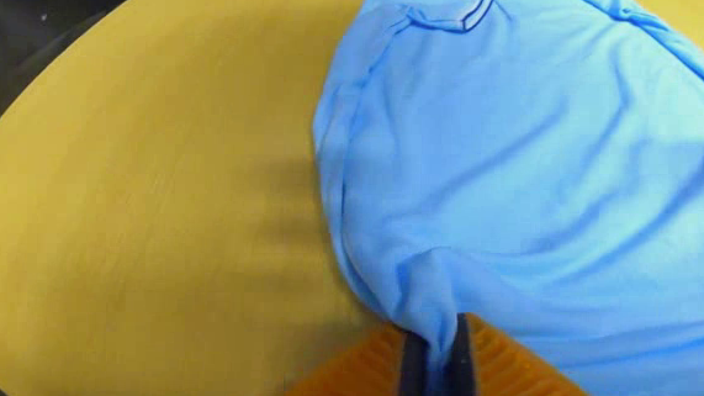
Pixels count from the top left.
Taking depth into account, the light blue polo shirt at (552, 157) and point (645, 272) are 8.4 cm apart.
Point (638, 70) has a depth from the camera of 22.2 cm.
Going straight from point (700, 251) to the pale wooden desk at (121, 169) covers 33.6 cm.
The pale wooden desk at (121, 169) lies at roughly 23.1 cm from the camera.
